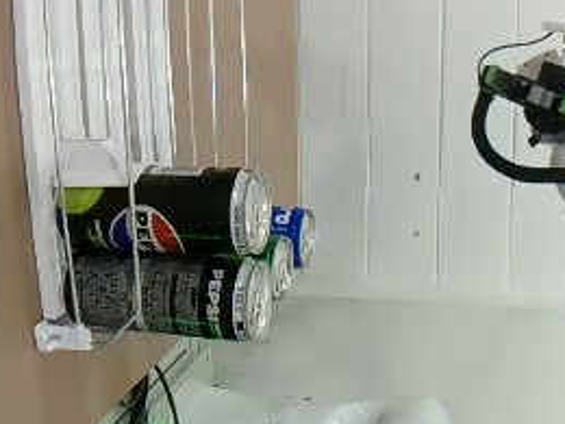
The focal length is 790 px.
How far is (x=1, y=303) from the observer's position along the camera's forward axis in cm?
47.5

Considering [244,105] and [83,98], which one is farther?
[244,105]

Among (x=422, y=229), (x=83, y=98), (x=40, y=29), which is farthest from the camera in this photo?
(x=422, y=229)

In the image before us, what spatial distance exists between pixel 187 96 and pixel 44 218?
0.902ft

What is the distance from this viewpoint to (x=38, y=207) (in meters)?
0.505

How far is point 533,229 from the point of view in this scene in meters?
1.913

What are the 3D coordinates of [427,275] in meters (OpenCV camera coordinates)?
(0.375, 0.160, 2.017)

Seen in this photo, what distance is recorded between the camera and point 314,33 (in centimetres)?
199.1

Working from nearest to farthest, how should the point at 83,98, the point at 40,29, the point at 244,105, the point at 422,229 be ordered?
1. the point at 40,29
2. the point at 83,98
3. the point at 244,105
4. the point at 422,229

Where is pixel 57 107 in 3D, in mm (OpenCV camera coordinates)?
(-152, -74, 519)

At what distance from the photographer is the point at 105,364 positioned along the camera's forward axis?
0.614 meters

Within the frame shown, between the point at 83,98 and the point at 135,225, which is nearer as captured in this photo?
the point at 135,225

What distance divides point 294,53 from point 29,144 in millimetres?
663

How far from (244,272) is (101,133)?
0.172m

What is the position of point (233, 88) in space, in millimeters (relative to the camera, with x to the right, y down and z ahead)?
(-55, -139, 871)

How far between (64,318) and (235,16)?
0.463 metres

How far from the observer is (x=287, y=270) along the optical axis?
23.90 inches

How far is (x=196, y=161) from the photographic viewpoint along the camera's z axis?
77.4 centimetres

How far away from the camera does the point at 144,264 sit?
1.658 feet

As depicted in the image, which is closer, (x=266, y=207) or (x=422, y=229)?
(x=266, y=207)

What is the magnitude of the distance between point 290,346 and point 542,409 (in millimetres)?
692

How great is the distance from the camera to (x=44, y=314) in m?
0.521

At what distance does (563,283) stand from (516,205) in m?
0.237
